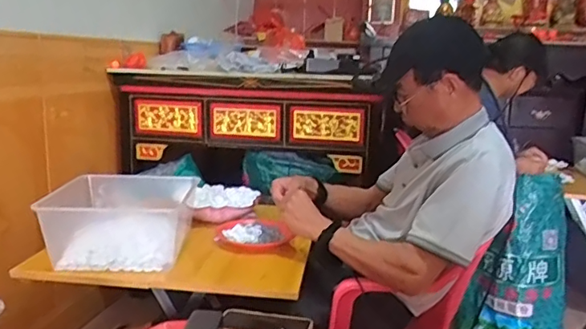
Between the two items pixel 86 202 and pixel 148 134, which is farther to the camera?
pixel 148 134

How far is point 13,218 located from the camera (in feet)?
4.621

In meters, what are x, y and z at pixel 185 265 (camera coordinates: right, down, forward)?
(-0.272, 0.256, 1.340)

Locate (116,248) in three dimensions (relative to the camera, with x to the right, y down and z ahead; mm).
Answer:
(-370, 176, 1108)

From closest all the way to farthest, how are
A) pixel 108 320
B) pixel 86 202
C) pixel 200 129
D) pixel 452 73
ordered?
pixel 452 73
pixel 86 202
pixel 108 320
pixel 200 129

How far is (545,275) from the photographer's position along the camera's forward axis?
1315 millimetres

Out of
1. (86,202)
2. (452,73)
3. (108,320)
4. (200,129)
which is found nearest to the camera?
(452,73)

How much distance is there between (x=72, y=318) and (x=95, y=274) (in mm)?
713

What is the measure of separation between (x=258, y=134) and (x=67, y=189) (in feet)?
2.325

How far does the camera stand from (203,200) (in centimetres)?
135.6

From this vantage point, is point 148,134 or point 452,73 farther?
point 148,134

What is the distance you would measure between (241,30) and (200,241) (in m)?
1.663

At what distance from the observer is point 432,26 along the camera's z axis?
1062mm

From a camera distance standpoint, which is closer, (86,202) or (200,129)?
(86,202)

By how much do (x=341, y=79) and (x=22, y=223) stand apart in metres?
0.978

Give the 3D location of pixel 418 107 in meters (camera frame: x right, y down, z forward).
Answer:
(0.263, -0.119, 1.106)

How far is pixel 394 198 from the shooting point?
1.183m

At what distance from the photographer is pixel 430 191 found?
1.073 meters

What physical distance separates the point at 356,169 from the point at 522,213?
571 millimetres

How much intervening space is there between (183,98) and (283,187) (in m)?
0.699

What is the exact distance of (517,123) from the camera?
8.154 feet

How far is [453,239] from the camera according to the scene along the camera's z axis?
1.055m

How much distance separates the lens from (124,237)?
1122 millimetres
